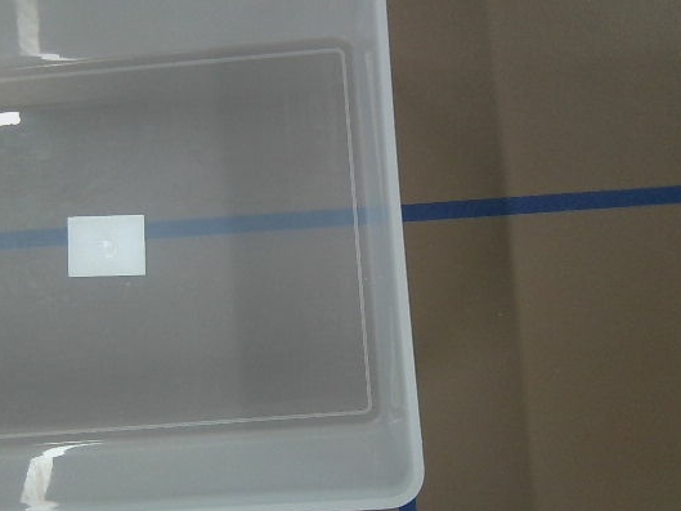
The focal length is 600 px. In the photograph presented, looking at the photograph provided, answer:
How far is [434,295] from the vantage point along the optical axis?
1.113 ft

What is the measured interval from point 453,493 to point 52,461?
8.89 inches

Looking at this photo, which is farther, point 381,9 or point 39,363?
point 39,363

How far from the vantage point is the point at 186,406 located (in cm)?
33.7

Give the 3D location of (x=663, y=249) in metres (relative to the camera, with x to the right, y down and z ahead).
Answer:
(0.181, -0.004, 0.339)

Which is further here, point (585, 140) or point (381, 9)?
point (585, 140)

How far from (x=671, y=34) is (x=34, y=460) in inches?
17.02

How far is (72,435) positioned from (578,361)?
29.0cm

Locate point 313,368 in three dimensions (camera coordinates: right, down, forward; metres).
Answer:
(-0.015, 0.064, 0.338)

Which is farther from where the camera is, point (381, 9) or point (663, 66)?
point (663, 66)

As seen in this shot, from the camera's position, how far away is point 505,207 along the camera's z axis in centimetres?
34.1

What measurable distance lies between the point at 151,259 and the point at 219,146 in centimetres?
7.6

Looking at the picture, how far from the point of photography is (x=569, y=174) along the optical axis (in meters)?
0.342

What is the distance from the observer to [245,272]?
0.340m

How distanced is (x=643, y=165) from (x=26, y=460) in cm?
38.5

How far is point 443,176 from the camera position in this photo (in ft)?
1.123

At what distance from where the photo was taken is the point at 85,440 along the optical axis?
13.26 inches

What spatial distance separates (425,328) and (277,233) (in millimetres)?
100

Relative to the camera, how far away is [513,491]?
1.095ft

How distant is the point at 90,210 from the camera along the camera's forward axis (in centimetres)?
34.3

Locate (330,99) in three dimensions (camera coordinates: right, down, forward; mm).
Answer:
(-6, -89, 344)
